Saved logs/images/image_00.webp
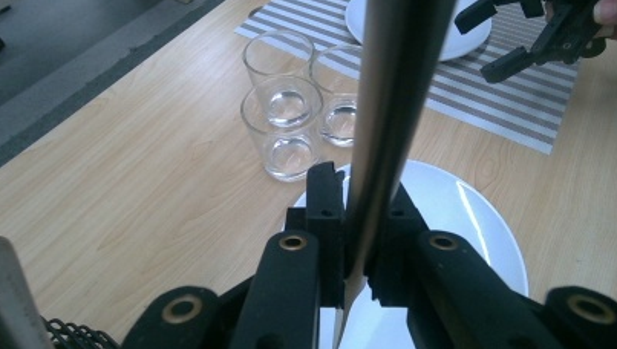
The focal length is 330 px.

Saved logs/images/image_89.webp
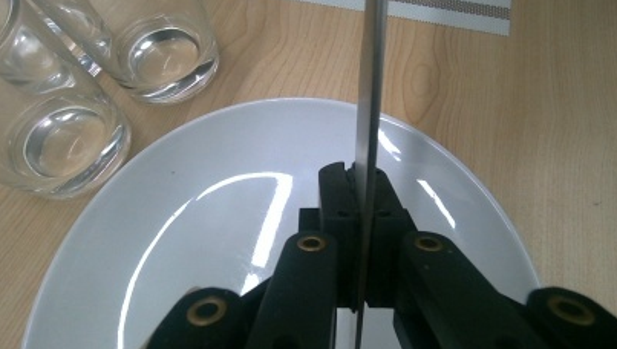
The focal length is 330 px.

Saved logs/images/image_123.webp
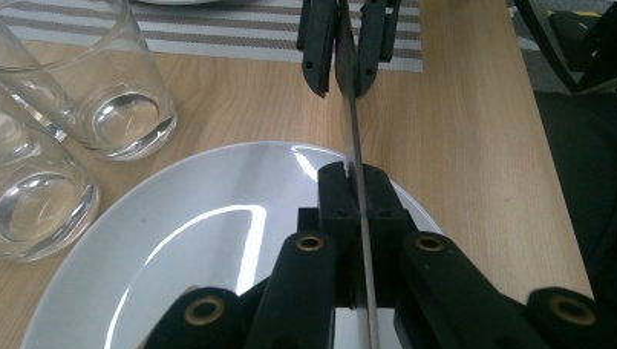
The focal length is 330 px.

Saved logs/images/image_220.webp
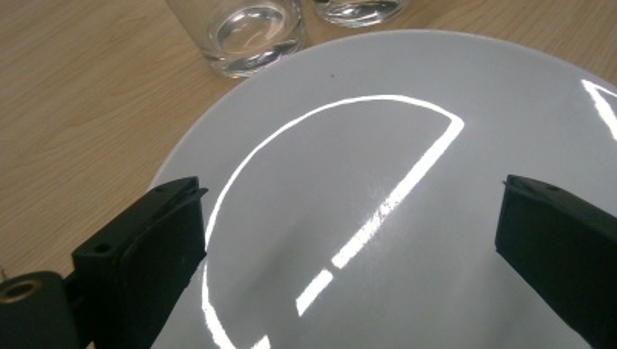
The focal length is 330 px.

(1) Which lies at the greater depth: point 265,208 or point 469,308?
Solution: point 265,208
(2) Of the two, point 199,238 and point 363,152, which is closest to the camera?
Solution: point 199,238
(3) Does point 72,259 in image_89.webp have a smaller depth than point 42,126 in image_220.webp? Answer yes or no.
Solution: yes
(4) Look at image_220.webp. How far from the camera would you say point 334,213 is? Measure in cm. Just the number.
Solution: 13.6
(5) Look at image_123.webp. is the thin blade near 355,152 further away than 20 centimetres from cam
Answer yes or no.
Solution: no
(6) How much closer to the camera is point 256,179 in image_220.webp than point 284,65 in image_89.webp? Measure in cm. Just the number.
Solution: 6.3
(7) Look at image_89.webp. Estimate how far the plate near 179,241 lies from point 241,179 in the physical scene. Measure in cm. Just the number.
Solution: 4.1
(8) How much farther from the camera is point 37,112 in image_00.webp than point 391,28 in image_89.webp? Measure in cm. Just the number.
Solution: 106.3
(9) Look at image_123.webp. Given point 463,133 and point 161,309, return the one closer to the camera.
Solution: point 161,309
